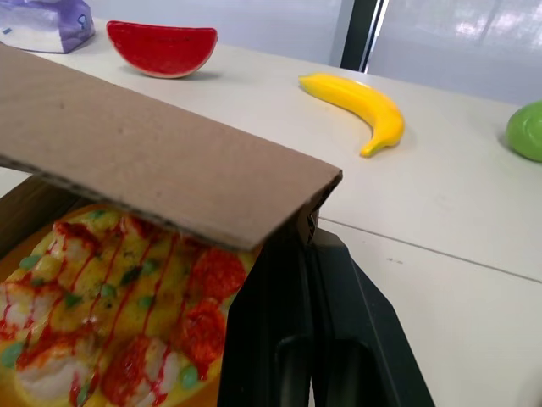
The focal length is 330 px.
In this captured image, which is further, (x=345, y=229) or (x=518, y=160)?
(x=518, y=160)

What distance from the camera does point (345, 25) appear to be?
72.0 cm

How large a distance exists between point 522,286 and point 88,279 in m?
0.294

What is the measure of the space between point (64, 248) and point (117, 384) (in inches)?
3.46

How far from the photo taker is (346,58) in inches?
28.95

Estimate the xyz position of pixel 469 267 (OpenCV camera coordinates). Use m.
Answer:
(0.149, 0.048, 0.250)

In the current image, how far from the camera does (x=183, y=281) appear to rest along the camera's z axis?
0.652 ft

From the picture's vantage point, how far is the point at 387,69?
0.756 metres

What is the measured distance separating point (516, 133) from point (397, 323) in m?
0.424

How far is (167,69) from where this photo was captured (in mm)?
458

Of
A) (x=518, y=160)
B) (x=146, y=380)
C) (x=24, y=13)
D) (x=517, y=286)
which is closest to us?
(x=146, y=380)

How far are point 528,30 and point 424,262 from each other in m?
0.637

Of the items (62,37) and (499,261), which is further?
(62,37)

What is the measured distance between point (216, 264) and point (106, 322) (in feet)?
0.217

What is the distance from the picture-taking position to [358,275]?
0.224ft

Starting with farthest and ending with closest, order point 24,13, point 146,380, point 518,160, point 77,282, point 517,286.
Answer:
point 24,13, point 518,160, point 517,286, point 77,282, point 146,380

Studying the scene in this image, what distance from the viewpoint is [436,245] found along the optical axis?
265mm

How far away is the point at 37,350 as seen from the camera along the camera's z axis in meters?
0.159

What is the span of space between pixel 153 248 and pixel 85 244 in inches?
1.57

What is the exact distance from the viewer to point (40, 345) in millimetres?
161

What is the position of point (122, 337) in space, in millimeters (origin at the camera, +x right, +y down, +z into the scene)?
(-78, 69, 171)

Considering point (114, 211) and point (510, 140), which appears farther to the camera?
point (510, 140)

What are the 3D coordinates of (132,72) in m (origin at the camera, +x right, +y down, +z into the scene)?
(-0.202, -0.188, 0.476)
